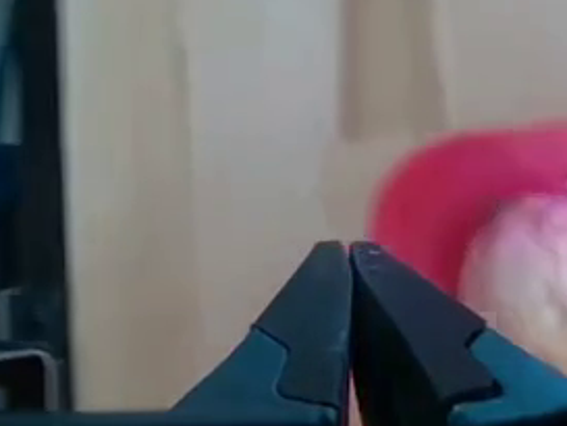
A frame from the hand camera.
> Work out how far the spot at [154, 383] is from the camera's viewpoint. Report lengths in cm. No need to be exact. Just the number.
21
> Work out how far the spot at [536, 393] is from the camera's viewpoint. Report lengths in cm. No need to be exact. Just the number.
6
> Work out how far the spot at [397, 67] is from the camera's viewpoint. Report lengths in cm. No need to be exact. Just the number.
19
> Work out how far the spot at [34, 354] is from the camera's viewpoint. Report lengths in cm. No need to be exact. Just the number.
21
> Work out how far the spot at [223, 210] is from the camera's viewpoint. Report lengths in cm. No need to be exact. Just the number.
21
> Work out how far the spot at [150, 314] is from the camera's viewpoint. Report lengths in cm. No need to be exact. Just the number.
22
> Checking: how far is the spot at [165, 404] from my camera right now (cm)? No need to be exact. Just the number.
21
